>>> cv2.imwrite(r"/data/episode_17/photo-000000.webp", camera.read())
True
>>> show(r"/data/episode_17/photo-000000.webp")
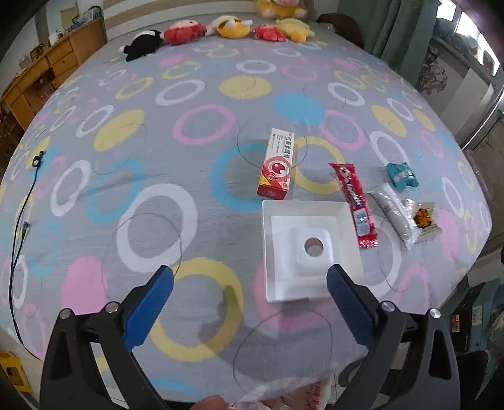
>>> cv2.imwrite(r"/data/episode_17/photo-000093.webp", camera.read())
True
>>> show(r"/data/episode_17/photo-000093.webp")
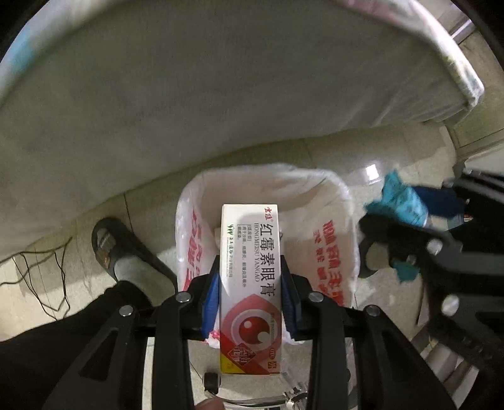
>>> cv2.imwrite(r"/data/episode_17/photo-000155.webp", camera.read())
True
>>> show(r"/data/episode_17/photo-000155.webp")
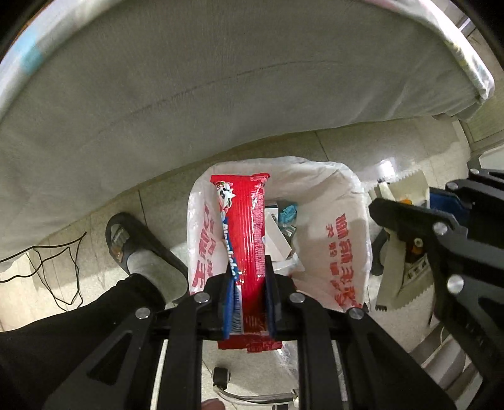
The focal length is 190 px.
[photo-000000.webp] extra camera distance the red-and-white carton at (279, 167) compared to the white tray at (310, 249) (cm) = 4.1
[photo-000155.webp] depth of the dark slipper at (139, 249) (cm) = 35.4
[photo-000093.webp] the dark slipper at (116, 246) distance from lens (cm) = 33.1
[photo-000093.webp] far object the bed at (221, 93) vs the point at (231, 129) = point at (231, 129)
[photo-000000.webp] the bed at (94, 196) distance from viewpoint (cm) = 21.7
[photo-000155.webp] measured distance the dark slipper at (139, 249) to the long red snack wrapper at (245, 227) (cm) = 34.6
